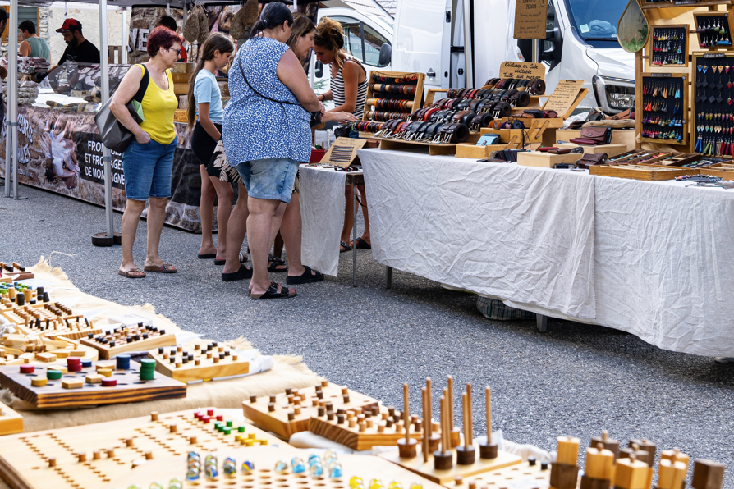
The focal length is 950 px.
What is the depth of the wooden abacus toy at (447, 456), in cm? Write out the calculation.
Edge pixels: (441, 395), (520, 463)
Physical size ≈ 20.7 cm
Size in pixels = √((520 − 441)² + (463 − 395)²) = 104 px
Distance from the camera = focal length × physical size / size in pixels = 950 × 20.7 / 104 = 189.1 cm
